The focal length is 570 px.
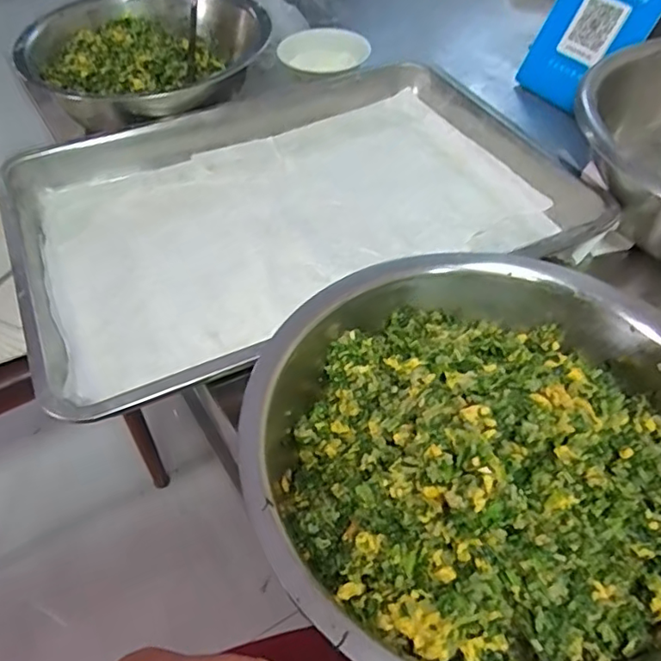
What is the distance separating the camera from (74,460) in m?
1.103

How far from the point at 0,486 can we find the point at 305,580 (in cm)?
106.3

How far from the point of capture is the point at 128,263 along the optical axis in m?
0.512

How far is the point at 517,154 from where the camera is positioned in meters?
0.576

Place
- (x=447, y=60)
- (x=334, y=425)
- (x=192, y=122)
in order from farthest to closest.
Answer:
(x=447, y=60), (x=192, y=122), (x=334, y=425)

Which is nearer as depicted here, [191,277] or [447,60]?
[191,277]

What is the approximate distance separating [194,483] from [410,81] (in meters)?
0.754

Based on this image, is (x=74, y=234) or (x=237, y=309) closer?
(x=237, y=309)

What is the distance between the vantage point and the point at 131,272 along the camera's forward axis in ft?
1.654

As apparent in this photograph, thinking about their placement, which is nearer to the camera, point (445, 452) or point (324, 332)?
point (445, 452)

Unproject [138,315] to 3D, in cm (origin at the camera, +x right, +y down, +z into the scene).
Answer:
(-16.2, -1.2, 46.8)

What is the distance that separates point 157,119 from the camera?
1.947 feet

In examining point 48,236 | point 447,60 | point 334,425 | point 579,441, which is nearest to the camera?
point 579,441

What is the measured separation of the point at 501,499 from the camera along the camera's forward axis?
0.277 m

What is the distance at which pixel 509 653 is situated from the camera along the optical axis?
26.7 cm

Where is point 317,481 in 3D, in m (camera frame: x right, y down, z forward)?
(-0.009, 0.092, 0.339)

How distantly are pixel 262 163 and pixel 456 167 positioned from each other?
0.202 meters

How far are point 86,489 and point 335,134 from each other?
2.940ft

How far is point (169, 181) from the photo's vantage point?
23.37 inches

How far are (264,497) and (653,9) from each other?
641mm

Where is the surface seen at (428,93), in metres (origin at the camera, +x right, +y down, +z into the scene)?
(0.109, -0.269, 0.676)

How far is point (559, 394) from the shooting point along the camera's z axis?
307mm

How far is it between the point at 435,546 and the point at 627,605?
0.105 meters
